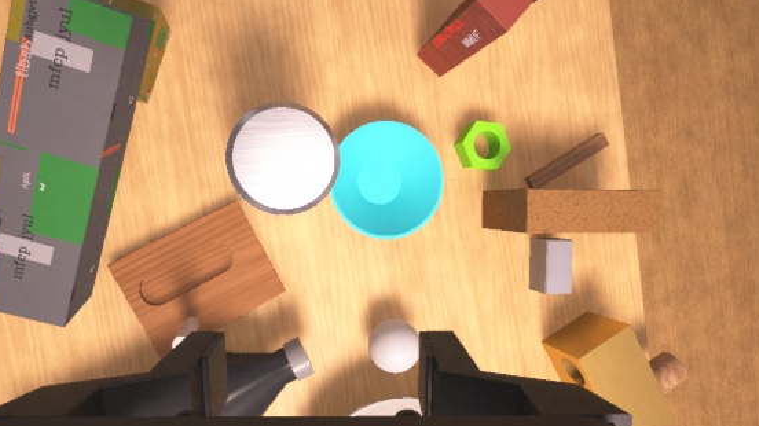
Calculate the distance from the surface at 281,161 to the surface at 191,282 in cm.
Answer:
16.0
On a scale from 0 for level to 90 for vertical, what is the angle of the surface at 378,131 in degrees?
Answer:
45
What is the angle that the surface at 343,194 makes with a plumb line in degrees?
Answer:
44
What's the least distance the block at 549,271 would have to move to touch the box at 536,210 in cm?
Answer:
0.8
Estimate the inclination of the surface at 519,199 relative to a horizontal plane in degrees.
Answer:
90
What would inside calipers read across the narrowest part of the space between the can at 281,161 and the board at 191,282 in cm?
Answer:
0.5
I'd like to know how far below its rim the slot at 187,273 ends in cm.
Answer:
0.6
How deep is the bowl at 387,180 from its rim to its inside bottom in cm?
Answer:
2.6
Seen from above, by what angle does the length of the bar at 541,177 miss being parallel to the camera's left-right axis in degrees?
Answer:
30
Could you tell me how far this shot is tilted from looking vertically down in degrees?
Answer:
14
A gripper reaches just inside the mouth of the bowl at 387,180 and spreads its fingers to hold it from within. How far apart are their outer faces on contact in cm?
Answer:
8.8
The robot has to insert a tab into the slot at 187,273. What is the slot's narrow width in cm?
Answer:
2.5
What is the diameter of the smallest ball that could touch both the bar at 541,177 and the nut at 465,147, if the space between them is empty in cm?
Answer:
3.3
